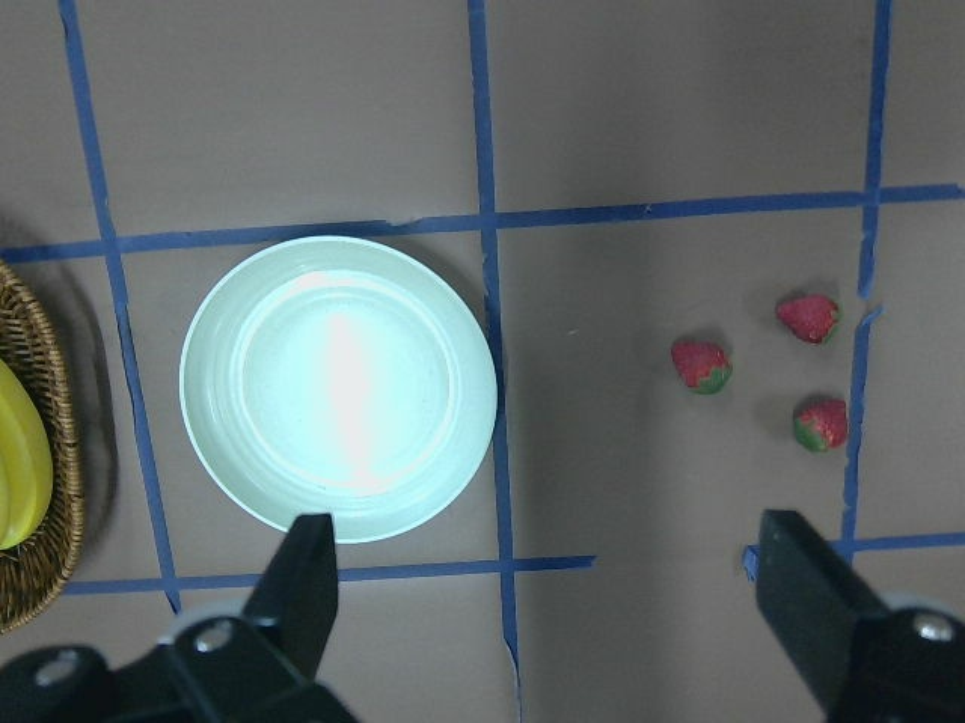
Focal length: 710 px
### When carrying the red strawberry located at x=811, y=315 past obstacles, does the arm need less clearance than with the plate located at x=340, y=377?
yes

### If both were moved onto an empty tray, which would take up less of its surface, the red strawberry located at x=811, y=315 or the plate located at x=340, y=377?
the red strawberry

